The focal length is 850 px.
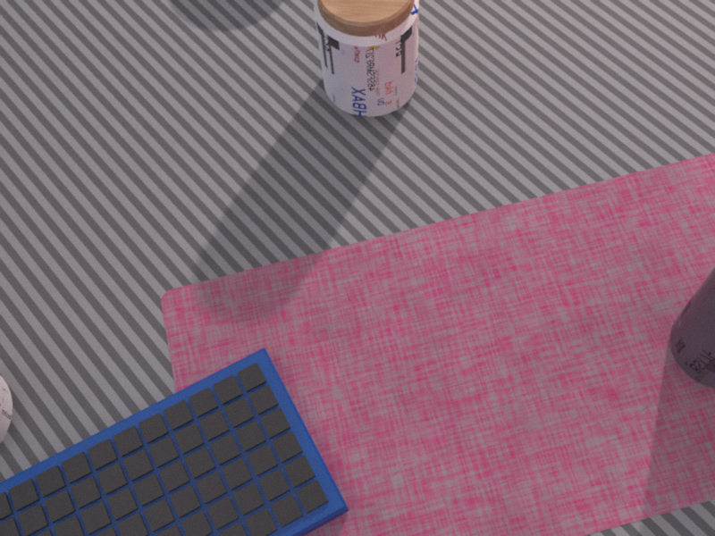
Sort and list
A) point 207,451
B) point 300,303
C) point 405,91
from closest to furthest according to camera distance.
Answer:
point 207,451
point 300,303
point 405,91

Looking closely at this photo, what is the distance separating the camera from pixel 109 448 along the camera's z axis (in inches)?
23.02

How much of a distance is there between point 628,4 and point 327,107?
28.6cm

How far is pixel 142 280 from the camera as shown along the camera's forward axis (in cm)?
66.0

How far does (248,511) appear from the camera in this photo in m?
0.561

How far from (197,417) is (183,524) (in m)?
0.073

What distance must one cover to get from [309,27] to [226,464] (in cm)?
39.8

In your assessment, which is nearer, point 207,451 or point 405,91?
point 207,451

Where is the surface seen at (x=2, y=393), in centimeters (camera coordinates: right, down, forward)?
(-25.1, 8.9, 60.1)

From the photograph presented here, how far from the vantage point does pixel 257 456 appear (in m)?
0.577

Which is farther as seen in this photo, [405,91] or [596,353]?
[405,91]

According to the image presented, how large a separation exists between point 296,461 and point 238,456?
0.041m

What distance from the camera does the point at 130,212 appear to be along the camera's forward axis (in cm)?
68.7

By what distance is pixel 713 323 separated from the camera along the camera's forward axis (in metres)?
0.535

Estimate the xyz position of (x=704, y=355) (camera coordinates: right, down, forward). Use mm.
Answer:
(231, 59, 566)

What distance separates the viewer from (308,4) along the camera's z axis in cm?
77.5

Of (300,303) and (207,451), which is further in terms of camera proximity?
(300,303)

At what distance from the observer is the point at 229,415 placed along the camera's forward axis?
591 millimetres

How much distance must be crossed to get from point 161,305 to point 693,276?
0.402 meters

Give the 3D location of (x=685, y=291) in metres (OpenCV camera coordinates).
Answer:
(0.244, 0.018, 0.632)

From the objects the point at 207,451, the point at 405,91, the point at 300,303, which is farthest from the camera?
the point at 405,91

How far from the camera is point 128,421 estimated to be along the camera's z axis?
1.955 ft

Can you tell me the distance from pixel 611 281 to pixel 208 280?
0.306 metres
